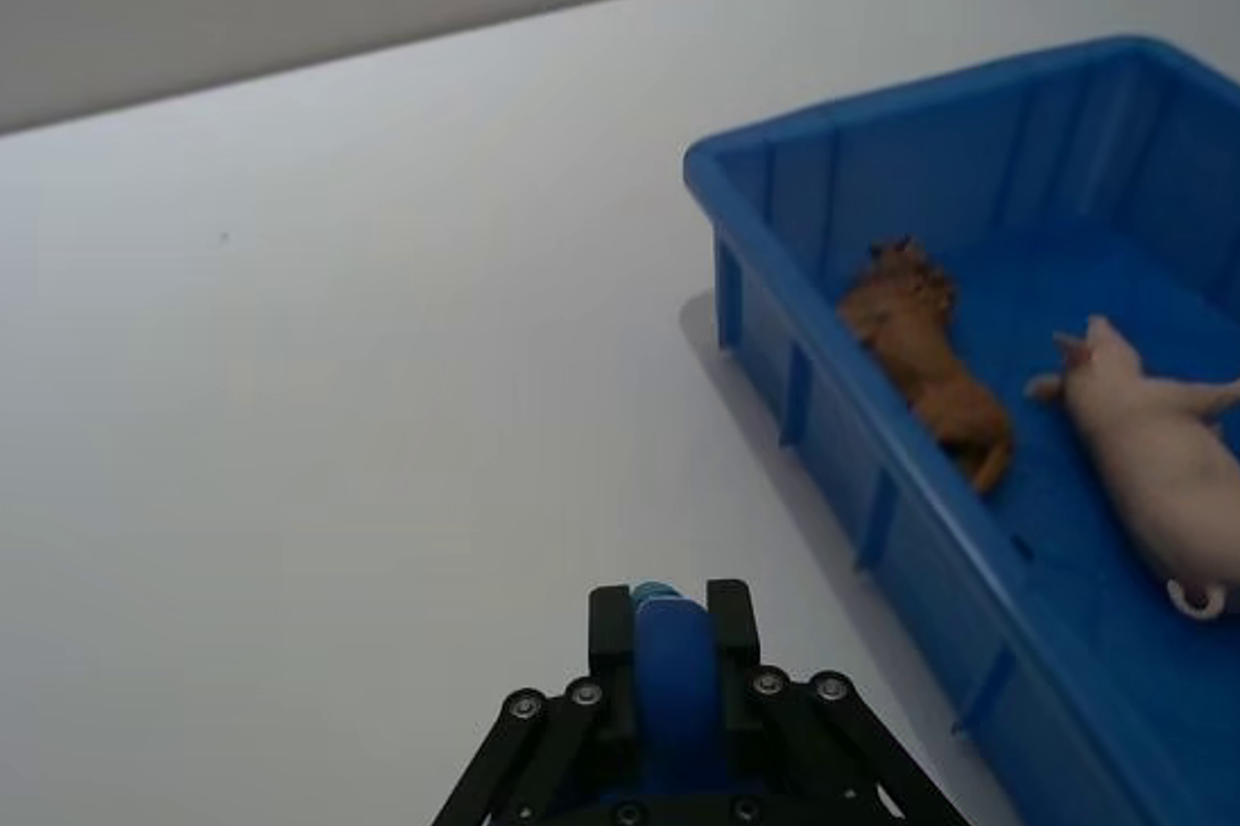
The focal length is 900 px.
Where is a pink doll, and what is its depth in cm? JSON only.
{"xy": [1173, 471], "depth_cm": 22.5}
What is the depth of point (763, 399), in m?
0.286
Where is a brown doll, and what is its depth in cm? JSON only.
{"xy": [924, 365], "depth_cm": 25.2}
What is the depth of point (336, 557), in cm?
25.3
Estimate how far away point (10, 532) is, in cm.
26.2
